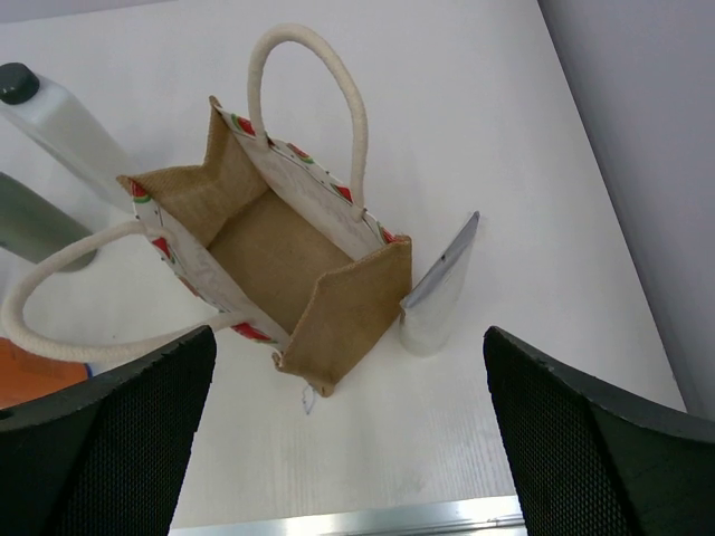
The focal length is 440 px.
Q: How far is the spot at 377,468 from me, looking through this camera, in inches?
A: 15.6
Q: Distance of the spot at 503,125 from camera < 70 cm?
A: yes
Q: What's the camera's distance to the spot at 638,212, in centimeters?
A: 47.7
